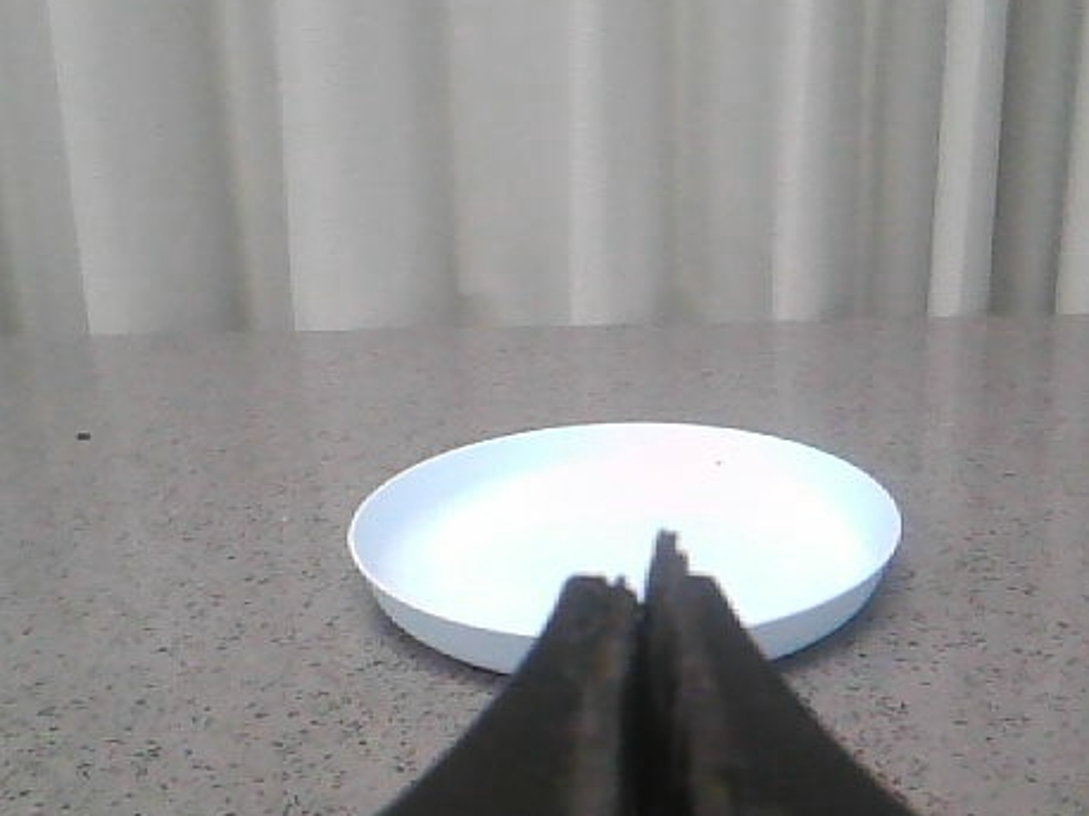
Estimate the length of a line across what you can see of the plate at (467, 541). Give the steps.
Real size ~ 17.7 cm
Edges: (353, 557), (900, 528)
Size in pixels = sqrt((900 - 353)**2 + (557 - 528)**2) = 548 px
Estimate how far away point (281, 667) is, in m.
0.340
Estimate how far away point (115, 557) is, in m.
0.418
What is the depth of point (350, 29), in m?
0.699
